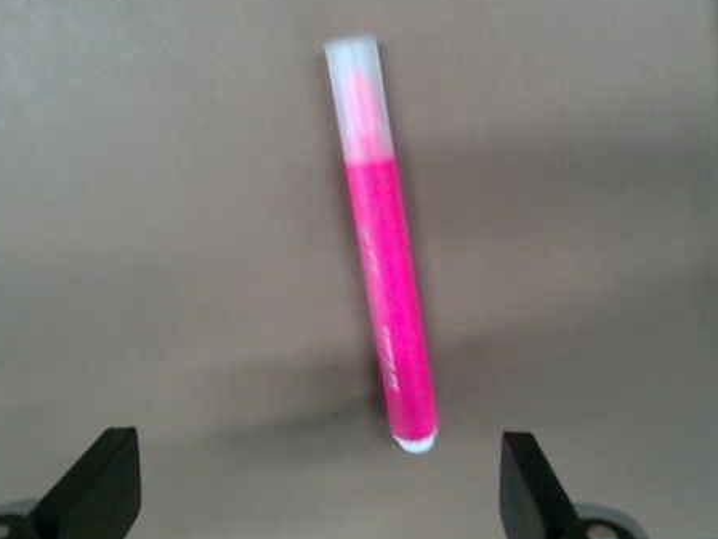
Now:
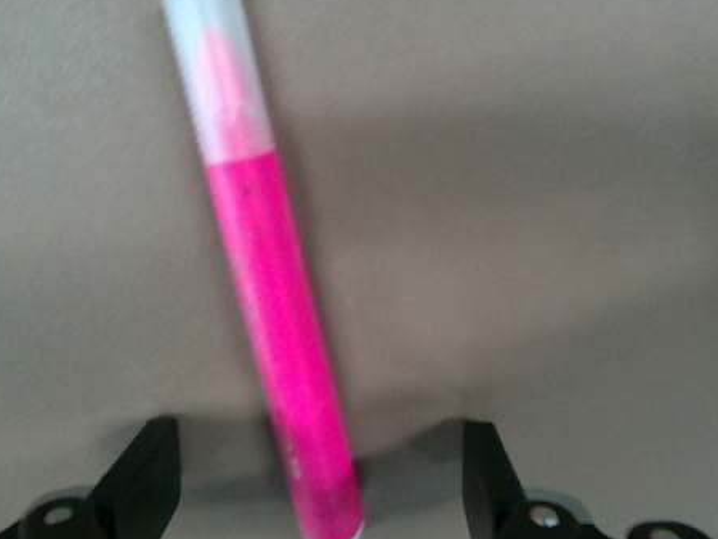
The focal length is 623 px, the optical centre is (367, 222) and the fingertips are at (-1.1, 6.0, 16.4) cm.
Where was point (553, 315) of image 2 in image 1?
[583, 285]
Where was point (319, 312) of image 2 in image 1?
[415, 273]
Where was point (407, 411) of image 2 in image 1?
[474, 349]
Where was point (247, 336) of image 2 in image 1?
[365, 287]
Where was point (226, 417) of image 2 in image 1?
[343, 351]
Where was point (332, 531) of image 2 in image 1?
[416, 430]
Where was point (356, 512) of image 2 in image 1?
[433, 419]
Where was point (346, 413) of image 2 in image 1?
[430, 349]
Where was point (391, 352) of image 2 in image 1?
[465, 304]
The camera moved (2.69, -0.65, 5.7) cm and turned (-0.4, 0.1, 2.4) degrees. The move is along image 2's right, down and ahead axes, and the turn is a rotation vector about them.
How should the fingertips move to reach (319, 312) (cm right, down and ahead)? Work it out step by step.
Same point in image 1: (415, 273)
Lens distortion: small
With the camera's turn undone = (415, 273) rotated by (0.4, -0.1, -2.4) degrees = (416, 267)
Disparity in x = 416 - 319 = 97 px
Pixels from centre = 416 - 367 = 49 px
Depth = (focal length * move right - pixels from centre * move ahead) / disparity = (623 * 2.69 - 49 * 5.7) / 97 = (1675.87 - 279.3) / 97 = 1396.57 / 97 = 14.4 cm
Right of the camera = (x - centre x) * depth / focal length = (319 - 367) * 14.4 / 623 = -1.1 cm
Down from the camera = (y - centre y) * depth / focal length = (312 - 222) * 14.4 / 623 = 2.1 cm
From the fingertips = (right, down, depth) - fingertips = (-1.1, 2.1, 14.4) - (-1.1, 6.0, 16.4) = (0.0, -3.9, -2.0) cm
Between the fingers? no
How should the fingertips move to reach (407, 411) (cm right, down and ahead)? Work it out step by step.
Same point in image 1: (474, 349)
Lens distortion: small
With the camera's turn undone = (474, 349) rotated by (0.4, -0.1, -2.4) degrees = (478, 340)
Disparity in x = 478 - 407 = 71 px
Pixels from centre = 478 - 367 = 111 px
Depth = (focal length * move right - pixels from centre * move ahead) / disparity = (623 * 2.69 - 111 * 5.7) / 71 = (1675.87 - 632.7) / 71 = 1043.17 / 71 = 14.7 cm
Right of the camera = (x - centre x) * depth / focal length = (407 - 367) * 14.7 / 623 = 0.9 cm
Down from the camera = (y - centre y) * depth / focal length = (411 - 222) * 14.7 / 623 = 4.5 cm
From the fingertips = (right, down, depth) - fingertips = (0.9, 4.5, 14.7) - (-1.1, 6.0, 16.4) = (2.0, -1.5, -1.7) cm
Between the fingers? maybe
